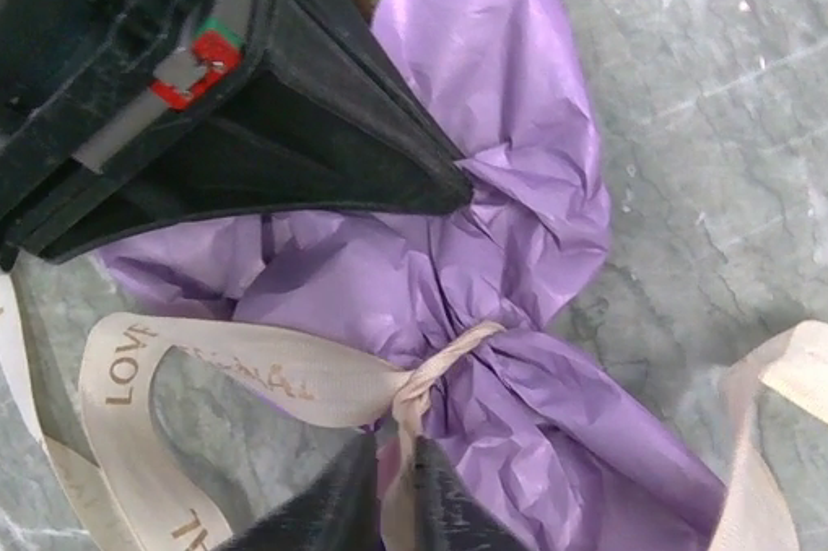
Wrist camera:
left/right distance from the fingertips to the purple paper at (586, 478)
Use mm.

Right 46 mm

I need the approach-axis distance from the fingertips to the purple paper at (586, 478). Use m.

0.007 m

